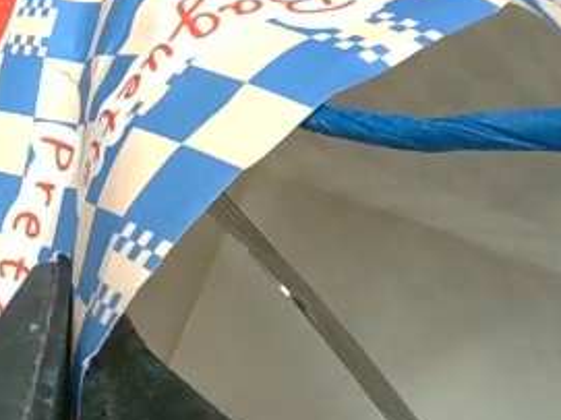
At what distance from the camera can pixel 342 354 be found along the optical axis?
0.38m

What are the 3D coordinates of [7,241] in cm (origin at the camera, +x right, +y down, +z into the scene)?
(-4.5, 0.5, 14.4)

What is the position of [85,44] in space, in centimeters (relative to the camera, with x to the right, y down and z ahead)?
(-3.3, -2.8, 14.7)

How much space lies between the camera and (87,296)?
121mm

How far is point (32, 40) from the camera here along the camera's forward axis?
0.15m

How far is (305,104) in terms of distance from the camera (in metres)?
0.12

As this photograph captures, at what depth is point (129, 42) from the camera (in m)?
0.14

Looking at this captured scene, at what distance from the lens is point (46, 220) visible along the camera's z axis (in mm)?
140

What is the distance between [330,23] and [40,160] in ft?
0.17

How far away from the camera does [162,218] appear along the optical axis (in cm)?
11.4

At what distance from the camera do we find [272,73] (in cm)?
12.0

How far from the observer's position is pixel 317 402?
0.39 meters

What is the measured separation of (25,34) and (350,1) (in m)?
0.06

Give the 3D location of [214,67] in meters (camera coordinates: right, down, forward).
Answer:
(-0.009, -0.020, 0.125)
